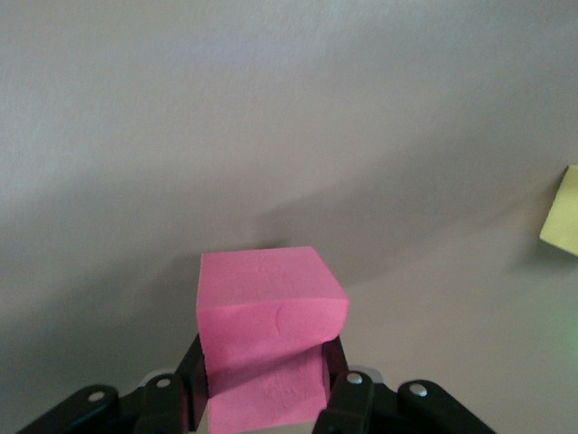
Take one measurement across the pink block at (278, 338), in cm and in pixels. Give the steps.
Actual size ≈ 5.0 cm
Edges: (202, 344), (337, 334)
Apparent size = √((337 − 202)² + (344 − 334)²) = 135 px
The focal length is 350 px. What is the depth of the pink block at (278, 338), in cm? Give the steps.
Depth = focal length × actual size / apparent size = 350 × 5.0 / 135 = 13.0 cm
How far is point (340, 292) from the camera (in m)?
0.135
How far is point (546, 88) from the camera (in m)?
0.231
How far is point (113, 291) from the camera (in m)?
0.233
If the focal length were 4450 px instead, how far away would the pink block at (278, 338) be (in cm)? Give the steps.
Depth = focal length × actual size / apparent size = 4450 × 5.0 / 135 = 164.8 cm
